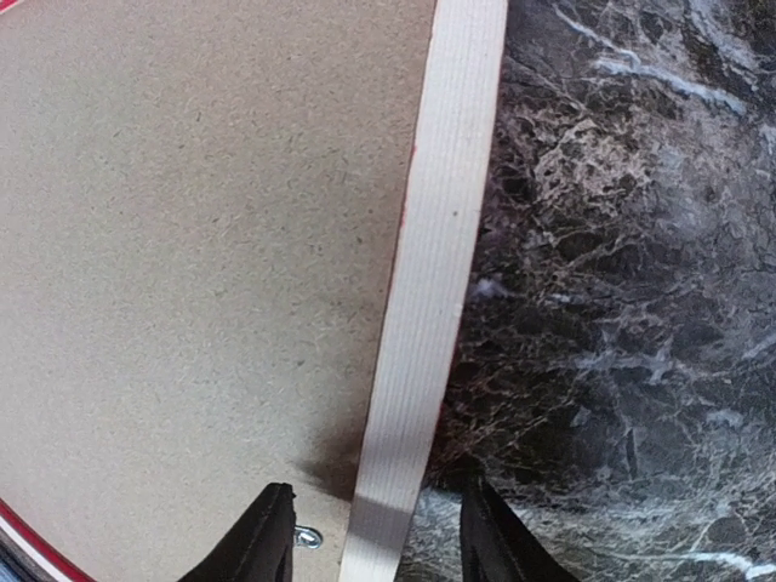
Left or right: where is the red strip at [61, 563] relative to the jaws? left
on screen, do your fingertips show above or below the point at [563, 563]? above
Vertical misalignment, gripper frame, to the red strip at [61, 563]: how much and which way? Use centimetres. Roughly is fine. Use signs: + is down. 13
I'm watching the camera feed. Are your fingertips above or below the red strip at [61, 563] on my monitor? above
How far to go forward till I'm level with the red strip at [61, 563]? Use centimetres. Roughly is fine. 1
